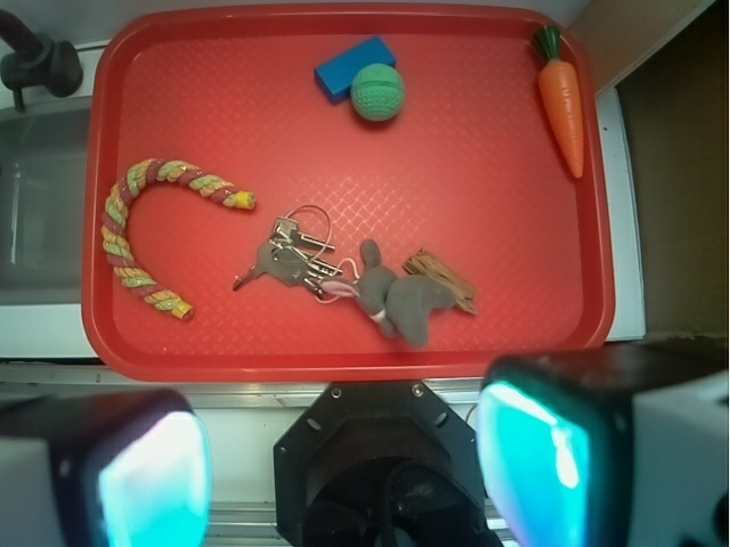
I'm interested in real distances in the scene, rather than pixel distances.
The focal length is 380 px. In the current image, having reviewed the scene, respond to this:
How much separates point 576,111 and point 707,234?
13.2 centimetres

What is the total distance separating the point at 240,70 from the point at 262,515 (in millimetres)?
350

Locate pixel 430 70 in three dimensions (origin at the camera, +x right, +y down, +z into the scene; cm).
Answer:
(6.9, -17.3, 30.4)

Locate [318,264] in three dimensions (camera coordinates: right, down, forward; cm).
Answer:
(-2.1, -1.1, 28.4)

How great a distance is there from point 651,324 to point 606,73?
8.13 inches

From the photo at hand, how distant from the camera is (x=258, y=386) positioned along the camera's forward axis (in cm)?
28.1

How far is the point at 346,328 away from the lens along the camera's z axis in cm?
28.5

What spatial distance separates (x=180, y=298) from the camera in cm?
28.1

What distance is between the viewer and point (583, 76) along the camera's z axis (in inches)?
11.37

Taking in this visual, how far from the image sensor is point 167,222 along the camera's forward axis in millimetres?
288

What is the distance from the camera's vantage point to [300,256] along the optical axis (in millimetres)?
283

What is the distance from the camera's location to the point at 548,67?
28.7cm

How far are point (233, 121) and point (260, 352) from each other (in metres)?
0.184

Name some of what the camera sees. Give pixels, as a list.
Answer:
- rope (115, 221)

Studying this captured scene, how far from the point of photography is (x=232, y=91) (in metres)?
0.297
